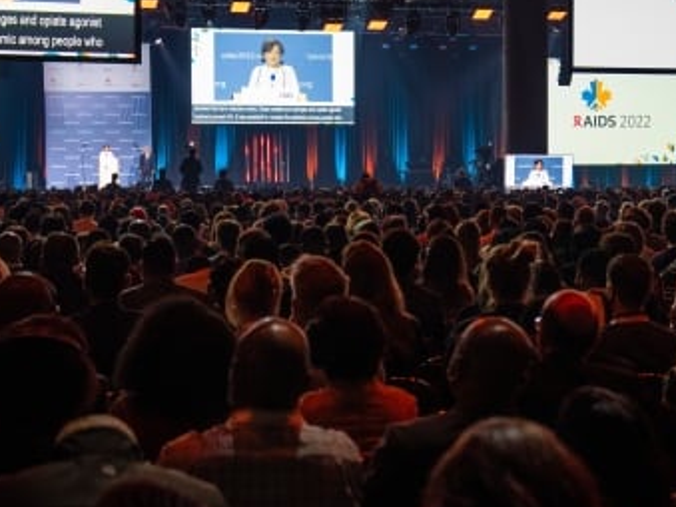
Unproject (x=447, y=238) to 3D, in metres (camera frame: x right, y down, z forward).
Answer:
(0.57, -0.08, 6.98)

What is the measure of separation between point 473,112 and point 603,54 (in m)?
26.8

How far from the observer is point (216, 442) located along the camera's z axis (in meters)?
3.15

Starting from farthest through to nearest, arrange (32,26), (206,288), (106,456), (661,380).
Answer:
(32,26), (206,288), (661,380), (106,456)

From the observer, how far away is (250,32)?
30.8 m

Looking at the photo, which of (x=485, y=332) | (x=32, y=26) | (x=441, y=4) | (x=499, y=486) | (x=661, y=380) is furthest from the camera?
(x=441, y=4)

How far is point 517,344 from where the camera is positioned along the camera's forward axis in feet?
10.8

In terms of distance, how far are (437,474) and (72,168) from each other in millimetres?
32890

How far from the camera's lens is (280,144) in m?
38.5

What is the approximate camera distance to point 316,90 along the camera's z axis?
1232 inches

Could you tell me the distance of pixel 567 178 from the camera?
22.0 m

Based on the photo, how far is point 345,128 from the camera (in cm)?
3898

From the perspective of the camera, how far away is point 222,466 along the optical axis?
308 cm

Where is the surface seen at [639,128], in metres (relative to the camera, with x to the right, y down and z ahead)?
(7.12, -2.95, 31.48)

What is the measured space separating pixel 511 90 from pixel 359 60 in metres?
16.9

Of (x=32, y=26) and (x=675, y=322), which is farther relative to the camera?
(x=32, y=26)

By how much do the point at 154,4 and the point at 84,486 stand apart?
2949cm

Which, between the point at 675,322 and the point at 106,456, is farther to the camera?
the point at 675,322

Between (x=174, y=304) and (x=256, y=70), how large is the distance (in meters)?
27.8

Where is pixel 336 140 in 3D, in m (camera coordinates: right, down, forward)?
(-0.05, -3.29, 38.97)

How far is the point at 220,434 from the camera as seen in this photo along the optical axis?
3.19 meters

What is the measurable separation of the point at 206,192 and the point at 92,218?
24.2ft

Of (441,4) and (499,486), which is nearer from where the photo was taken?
(499,486)
